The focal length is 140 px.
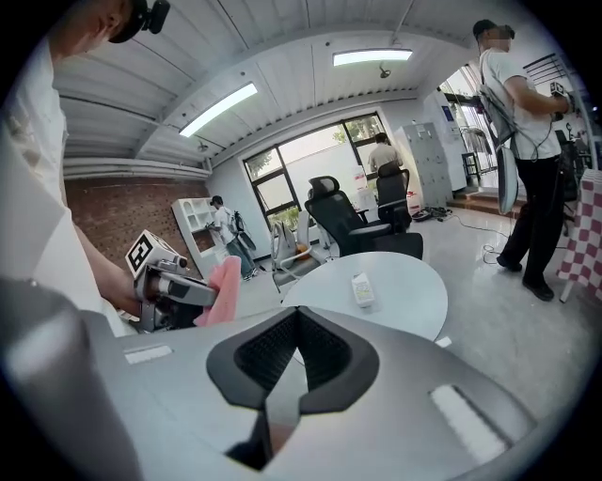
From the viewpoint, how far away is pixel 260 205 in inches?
134.11

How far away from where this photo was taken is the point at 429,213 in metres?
2.054

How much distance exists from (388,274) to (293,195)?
3180 mm

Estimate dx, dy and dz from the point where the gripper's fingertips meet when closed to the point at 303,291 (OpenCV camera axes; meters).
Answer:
(0.022, 0.132, 0.372)

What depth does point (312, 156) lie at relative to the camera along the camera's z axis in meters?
3.059

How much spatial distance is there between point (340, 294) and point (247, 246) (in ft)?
8.659

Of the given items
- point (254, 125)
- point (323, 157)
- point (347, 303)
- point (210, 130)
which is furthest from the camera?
point (323, 157)

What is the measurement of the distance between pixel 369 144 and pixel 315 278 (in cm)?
362.7

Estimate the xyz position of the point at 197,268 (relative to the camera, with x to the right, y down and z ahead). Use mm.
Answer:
(-1920, 556, 2327)

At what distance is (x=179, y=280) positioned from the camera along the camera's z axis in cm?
17.3

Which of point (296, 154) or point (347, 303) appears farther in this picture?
point (296, 154)

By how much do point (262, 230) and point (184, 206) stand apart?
176.2 centimetres

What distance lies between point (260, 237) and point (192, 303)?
3329 mm

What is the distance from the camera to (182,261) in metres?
0.232

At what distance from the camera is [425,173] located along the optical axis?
7.037 feet

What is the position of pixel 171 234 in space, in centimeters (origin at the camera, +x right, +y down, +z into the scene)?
(-223.2, -7.7, 201.1)

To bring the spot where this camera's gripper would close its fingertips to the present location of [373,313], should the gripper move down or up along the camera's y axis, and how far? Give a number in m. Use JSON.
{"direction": "down", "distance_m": 0.125}

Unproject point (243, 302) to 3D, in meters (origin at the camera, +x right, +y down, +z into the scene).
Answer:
(-0.833, 0.947, 1.947)

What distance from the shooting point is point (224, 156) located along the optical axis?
2.911 metres

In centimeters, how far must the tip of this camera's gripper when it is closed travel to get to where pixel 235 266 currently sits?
12.7

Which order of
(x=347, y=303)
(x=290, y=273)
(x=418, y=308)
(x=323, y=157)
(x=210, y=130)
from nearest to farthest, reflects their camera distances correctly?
(x=418, y=308) → (x=347, y=303) → (x=290, y=273) → (x=210, y=130) → (x=323, y=157)

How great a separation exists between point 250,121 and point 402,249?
3.270 m

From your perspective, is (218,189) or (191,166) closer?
(191,166)

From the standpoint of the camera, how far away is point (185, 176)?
7.870 feet

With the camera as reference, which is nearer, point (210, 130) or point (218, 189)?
point (210, 130)

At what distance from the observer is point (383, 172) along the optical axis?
1.482 metres

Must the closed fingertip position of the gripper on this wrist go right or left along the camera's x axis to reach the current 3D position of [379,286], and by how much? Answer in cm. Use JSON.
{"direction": "right", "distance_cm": 24.2}
